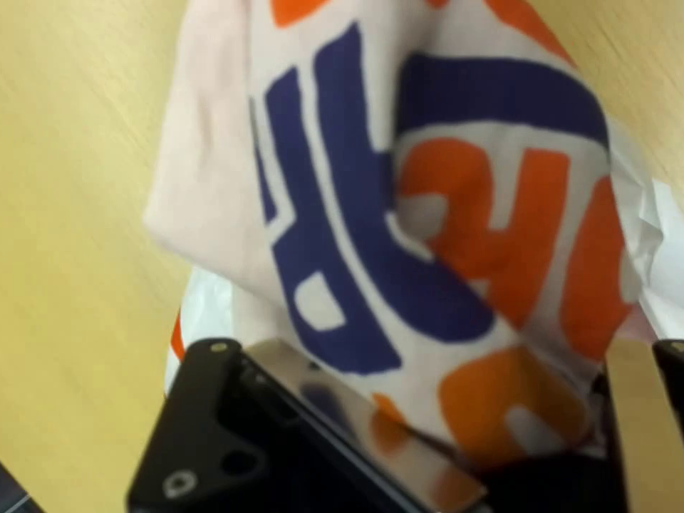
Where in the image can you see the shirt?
(504,213)

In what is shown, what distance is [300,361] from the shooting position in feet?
0.36

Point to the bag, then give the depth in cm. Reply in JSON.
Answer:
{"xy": [678, 242], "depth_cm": 26.5}

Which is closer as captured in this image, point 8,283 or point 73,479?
point 8,283

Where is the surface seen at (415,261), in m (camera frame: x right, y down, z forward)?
(0.012, 0.001, 0.082)

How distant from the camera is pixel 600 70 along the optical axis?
10.64 inches

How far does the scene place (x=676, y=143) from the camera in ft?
0.88

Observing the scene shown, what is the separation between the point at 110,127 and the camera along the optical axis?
361 millimetres

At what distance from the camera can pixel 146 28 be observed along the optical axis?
335 millimetres

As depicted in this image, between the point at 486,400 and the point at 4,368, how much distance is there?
1.653 feet

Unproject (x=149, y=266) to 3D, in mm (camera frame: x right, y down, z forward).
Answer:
(-143, 7, 385)

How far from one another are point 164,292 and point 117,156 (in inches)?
4.06

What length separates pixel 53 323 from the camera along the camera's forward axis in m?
0.43

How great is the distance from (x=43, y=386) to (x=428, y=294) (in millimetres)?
475

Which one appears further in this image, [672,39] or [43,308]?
[43,308]

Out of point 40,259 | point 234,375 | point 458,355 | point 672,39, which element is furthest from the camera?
point 40,259

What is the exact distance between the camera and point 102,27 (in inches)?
13.48

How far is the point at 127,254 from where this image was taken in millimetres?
387
